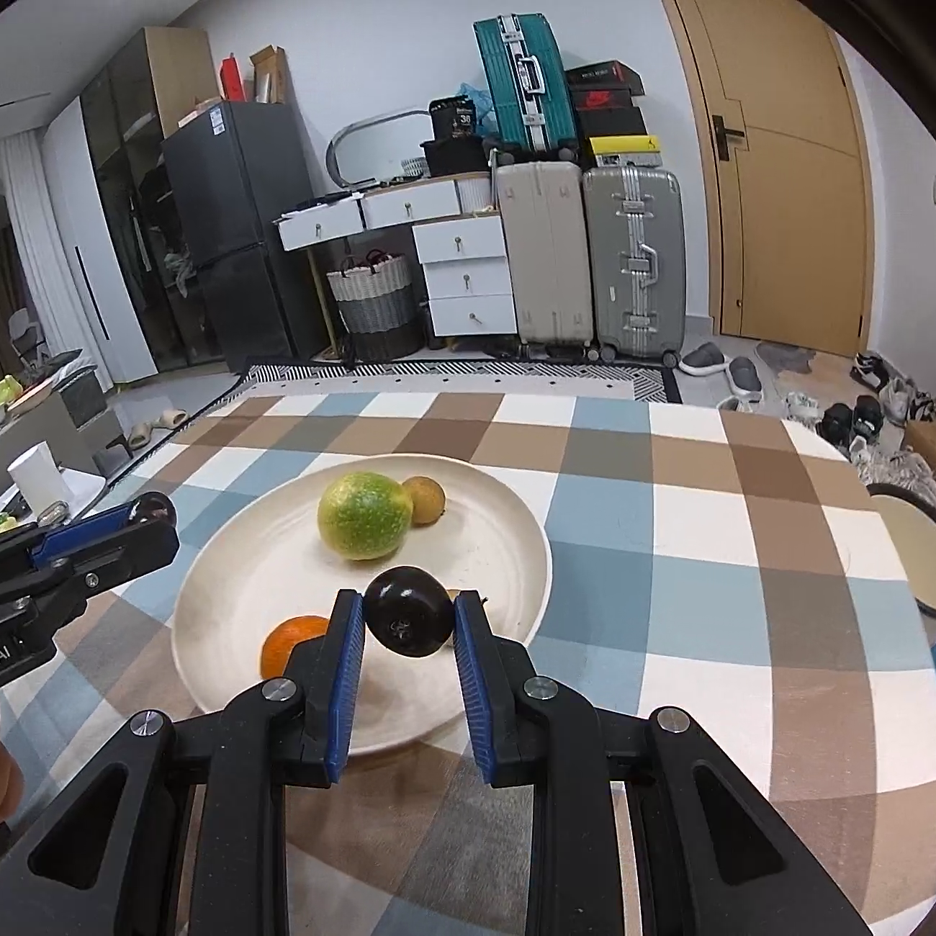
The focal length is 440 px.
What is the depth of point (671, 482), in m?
0.254
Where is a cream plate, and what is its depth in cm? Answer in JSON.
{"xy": [268, 567], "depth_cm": 26.3}
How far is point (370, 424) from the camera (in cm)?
39.8
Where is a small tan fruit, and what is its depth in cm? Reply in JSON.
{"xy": [428, 495], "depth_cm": 25.1}
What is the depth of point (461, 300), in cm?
159.7
